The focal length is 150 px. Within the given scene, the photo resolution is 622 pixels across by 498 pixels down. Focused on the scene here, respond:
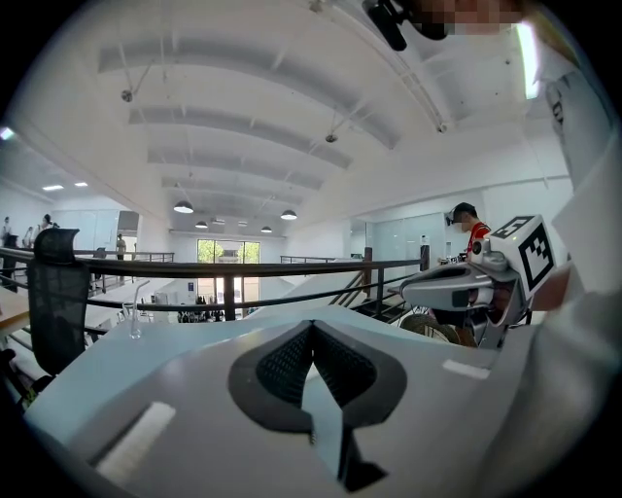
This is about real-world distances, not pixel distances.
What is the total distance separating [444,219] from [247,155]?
6.107 meters

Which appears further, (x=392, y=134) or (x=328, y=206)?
(x=328, y=206)

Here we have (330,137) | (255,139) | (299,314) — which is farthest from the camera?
(255,139)

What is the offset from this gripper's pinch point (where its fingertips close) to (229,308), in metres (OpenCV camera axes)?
(-0.445, 0.275, 0.595)

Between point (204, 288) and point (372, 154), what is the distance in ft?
32.071

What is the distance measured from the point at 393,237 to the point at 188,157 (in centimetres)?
725.8

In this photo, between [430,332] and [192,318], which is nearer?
[430,332]

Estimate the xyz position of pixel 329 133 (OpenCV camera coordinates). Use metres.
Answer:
(0.316, -1.881, 2.045)

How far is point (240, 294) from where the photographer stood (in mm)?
8241

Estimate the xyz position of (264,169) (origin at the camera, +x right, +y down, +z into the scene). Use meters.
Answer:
(-1.470, -2.523, 4.280)

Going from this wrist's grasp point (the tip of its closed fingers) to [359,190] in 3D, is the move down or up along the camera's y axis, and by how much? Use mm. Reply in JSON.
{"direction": "up", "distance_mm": 1705}

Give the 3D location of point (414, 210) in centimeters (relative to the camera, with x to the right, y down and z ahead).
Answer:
(316.8, -115.3, 387.9)

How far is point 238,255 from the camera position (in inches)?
274.30

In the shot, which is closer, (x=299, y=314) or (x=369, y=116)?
(x=299, y=314)

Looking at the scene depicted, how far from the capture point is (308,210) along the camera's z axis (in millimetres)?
6076

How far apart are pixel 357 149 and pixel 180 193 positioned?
21.346ft

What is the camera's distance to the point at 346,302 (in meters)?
3.346

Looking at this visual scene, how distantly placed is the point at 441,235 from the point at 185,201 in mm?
7292

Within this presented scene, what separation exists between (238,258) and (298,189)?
4.496 m

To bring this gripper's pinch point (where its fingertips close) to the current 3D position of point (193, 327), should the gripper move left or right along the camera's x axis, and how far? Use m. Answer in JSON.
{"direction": "left", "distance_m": 0.534}

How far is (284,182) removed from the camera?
4.771 meters

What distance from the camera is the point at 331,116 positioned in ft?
7.641

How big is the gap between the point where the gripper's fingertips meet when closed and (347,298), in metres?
3.479

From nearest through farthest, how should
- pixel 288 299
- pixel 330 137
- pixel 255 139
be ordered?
pixel 288 299 → pixel 330 137 → pixel 255 139

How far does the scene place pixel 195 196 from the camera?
16.618ft

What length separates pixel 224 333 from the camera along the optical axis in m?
0.519

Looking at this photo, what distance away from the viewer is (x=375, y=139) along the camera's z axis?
257.4 centimetres
